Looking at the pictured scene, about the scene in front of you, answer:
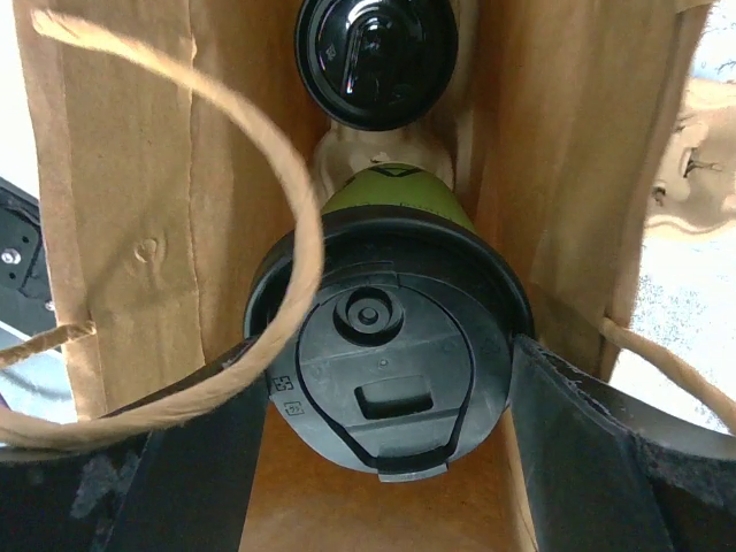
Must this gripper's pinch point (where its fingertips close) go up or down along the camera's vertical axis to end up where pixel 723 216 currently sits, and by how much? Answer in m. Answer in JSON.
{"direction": "up", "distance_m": 0.061}

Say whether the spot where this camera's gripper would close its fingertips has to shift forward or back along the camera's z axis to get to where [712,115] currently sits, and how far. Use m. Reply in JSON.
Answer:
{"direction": "forward", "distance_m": 0.181}

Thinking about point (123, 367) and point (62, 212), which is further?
point (123, 367)

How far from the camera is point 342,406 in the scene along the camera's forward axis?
0.480 ft

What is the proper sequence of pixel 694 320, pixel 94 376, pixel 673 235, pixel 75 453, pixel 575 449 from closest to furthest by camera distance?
pixel 75 453
pixel 575 449
pixel 94 376
pixel 673 235
pixel 694 320

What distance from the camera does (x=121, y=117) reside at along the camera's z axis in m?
0.141

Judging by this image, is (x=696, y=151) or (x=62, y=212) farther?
(x=696, y=151)

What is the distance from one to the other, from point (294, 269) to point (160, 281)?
0.218ft

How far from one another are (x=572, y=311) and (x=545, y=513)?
0.058 meters

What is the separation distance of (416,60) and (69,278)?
0.516ft

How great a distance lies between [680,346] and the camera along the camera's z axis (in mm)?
430

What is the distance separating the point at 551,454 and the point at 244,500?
0.072m

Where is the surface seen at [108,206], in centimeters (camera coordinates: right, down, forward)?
(-7.4, -2.0, 14.5)

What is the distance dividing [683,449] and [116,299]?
15.3 centimetres

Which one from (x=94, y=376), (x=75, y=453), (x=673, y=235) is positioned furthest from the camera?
(x=673, y=235)

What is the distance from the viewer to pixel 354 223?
129 millimetres

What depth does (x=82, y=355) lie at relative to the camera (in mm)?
151

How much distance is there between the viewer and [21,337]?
1.613 feet

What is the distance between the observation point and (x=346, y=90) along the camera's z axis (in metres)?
0.222

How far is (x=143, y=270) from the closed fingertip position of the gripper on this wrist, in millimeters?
82

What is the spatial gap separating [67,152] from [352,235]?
7.6 centimetres

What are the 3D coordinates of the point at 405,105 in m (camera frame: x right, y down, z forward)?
(0.017, -0.076, 0.222)

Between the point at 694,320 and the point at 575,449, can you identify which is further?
the point at 694,320

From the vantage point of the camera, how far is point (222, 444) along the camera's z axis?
10.6cm

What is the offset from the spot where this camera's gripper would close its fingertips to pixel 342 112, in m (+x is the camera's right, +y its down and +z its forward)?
(-0.018, -0.094, 0.078)

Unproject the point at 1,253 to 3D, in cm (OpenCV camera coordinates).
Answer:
(-33.1, -2.0, 46.1)

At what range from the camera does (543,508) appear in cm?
10.9
